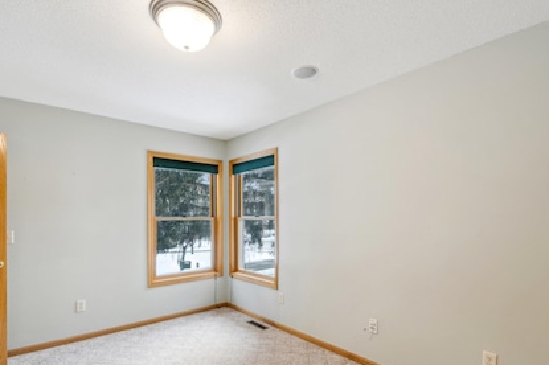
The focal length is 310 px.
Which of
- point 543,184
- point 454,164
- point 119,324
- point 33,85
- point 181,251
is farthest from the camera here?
point 181,251

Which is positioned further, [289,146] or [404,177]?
[289,146]

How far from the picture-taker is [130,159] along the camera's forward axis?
12.3 feet

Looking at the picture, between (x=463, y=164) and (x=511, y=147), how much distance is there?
28 cm

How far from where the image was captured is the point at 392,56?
93.2 inches

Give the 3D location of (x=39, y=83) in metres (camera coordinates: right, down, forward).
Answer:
(-2.00, -0.81, 2.77)

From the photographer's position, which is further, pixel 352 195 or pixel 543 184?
pixel 352 195

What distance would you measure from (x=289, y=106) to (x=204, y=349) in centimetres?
261

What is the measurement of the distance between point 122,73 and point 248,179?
216 centimetres

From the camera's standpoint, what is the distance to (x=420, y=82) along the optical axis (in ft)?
8.35

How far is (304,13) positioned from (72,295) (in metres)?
3.40

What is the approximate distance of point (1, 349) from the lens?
2.53 m

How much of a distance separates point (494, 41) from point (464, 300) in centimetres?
174

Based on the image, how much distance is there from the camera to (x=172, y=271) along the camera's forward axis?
4.06 meters

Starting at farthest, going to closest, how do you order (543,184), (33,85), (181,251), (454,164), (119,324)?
1. (181,251)
2. (119,324)
3. (33,85)
4. (454,164)
5. (543,184)

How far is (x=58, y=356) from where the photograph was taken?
109 inches

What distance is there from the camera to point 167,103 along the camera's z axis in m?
3.24

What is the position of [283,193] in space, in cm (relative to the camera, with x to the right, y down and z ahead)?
(11, 16, 365)

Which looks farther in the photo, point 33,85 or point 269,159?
point 269,159

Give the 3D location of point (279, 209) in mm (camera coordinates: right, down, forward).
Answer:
(60, 345, 3693)

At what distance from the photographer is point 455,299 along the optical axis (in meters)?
2.16

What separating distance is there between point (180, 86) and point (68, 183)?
1655 millimetres

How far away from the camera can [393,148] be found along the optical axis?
2.66 metres
